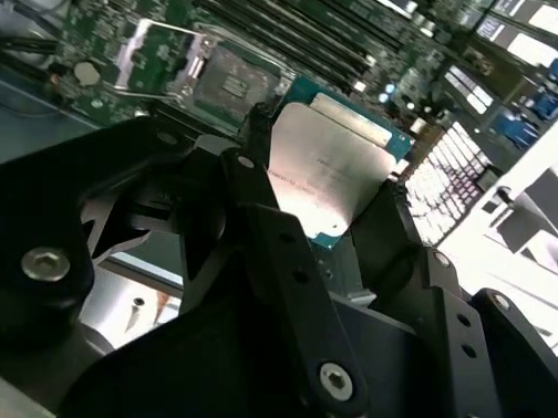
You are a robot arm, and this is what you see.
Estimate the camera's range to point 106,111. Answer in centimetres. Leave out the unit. 38.8
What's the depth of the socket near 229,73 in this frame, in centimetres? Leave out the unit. 36.4
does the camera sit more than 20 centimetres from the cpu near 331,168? No
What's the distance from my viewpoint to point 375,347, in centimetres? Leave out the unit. 8.1
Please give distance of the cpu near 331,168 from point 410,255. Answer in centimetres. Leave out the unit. 3.9
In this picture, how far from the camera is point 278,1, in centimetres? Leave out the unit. 33.3
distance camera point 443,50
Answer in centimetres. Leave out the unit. 34.6
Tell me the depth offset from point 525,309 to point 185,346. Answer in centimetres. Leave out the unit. -47.2
